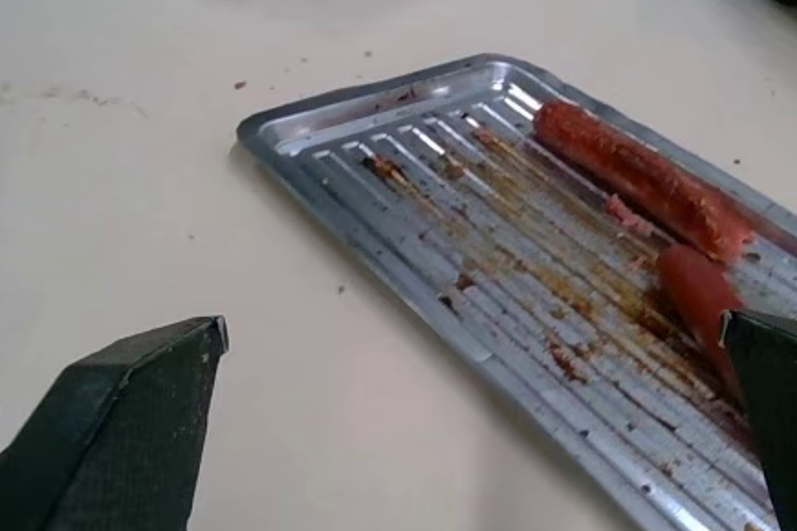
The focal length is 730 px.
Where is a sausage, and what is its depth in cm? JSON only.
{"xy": [698, 211], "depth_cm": 24.4}
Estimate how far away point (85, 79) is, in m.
0.27
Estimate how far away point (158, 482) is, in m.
0.08
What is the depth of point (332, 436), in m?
0.17
